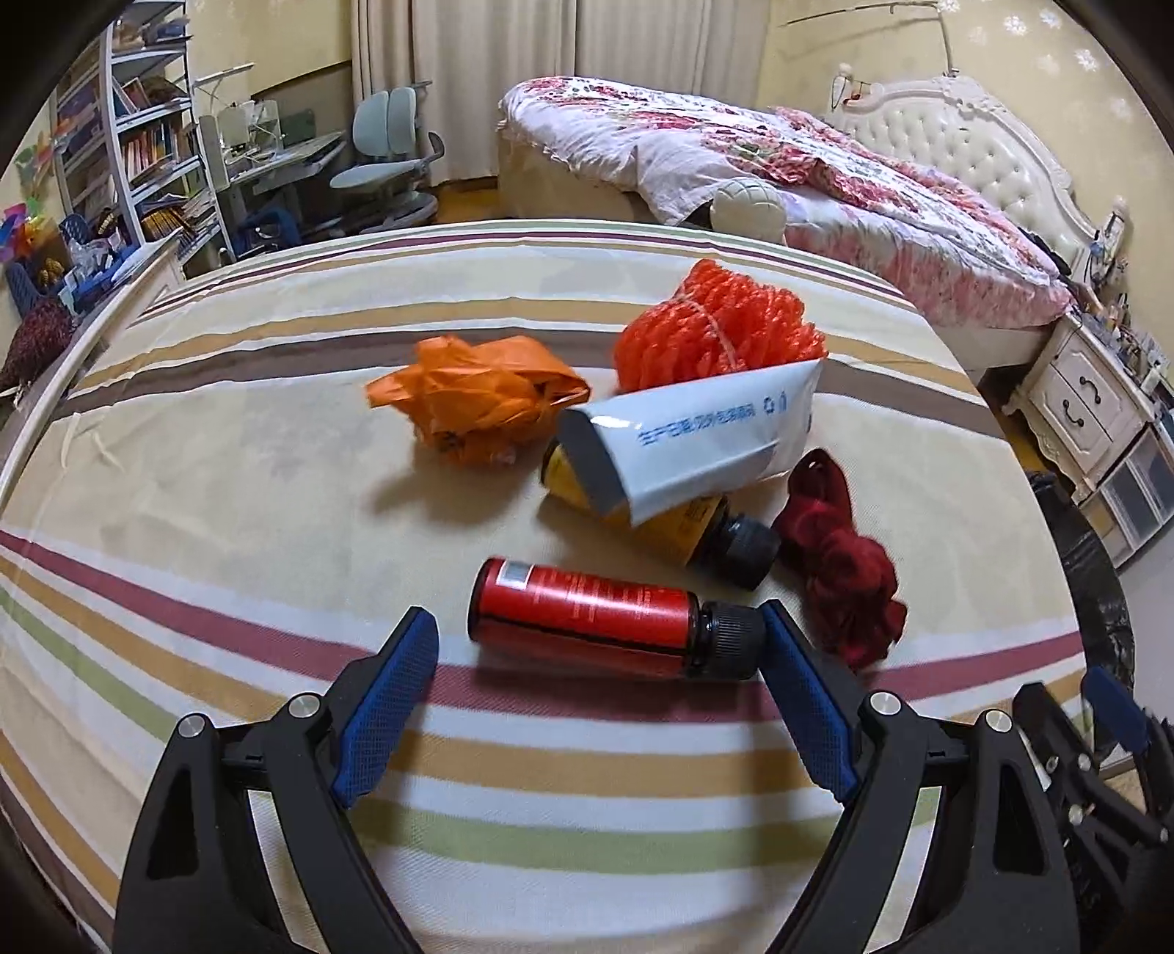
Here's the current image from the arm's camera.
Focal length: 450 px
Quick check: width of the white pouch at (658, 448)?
2.8 cm
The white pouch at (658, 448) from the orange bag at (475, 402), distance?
5.6 cm
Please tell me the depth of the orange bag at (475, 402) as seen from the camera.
12.2 cm
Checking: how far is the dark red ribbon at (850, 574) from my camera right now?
10.6 cm
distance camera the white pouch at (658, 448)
9.8 cm
